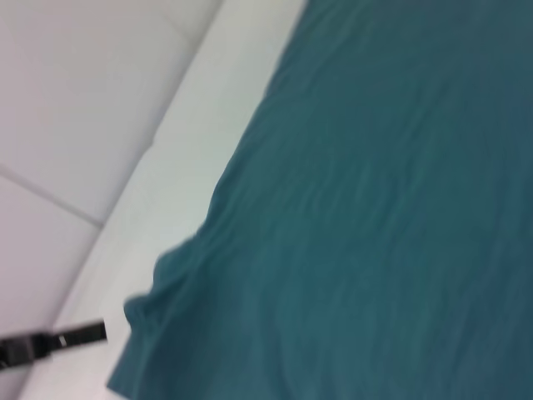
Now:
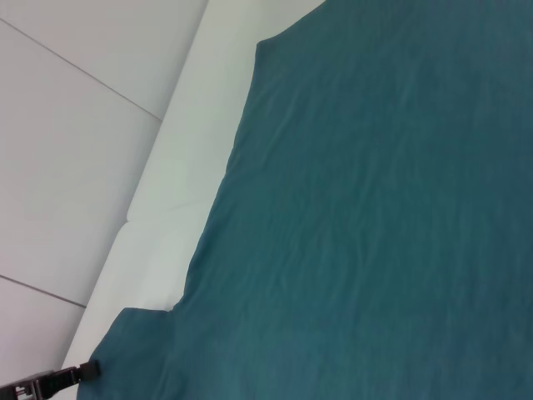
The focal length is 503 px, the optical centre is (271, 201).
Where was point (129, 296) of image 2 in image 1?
[151, 215]
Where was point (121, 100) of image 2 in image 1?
[158, 18]
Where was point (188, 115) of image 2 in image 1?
[227, 40]
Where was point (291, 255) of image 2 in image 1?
[327, 180]
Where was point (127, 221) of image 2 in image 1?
[153, 143]
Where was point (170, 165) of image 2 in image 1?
[203, 89]
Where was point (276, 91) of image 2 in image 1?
[325, 14]
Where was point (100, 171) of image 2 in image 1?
[131, 89]
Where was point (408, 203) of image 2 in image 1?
[466, 130]
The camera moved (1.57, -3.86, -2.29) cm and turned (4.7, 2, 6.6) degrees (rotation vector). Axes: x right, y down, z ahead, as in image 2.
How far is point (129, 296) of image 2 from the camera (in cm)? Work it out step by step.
In image 1: (151, 215)
Lens distortion: small
With the camera's turn undone = (151, 215) rotated by (-4.7, -2, -6.6) degrees = (136, 272)
Parallax in y = 272 - 296 = -24 px
Pixels from centre = 272 - 201 = 71 px
Depth = (focal length × move down - pixels from centre × move ahead) / parallax = (503 × (-3.86) - 71 × (-2.29)) / (-24) = (-1941.58 - (-162.59)) / (-24) = -1778.99 / (-24) = 74.1 cm
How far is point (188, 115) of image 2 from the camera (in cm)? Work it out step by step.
In image 1: (227, 40)
Lens distortion: small
With the camera's turn undone = (227, 40) rotated by (-4.7, -2, -6.6) degrees = (195, 91)
Parallax in y = 91 - 115 = -24 px
Pixels from centre = 91 - 201 = -110 px
Depth = (focal length × move down - pixels from centre × move ahead) / parallax = (503 × (-3.86) - (-110) × (-2.29)) / (-24) = (-1941.58 - 251.9) / (-24) = -2193.48 / (-24) = 91.4 cm
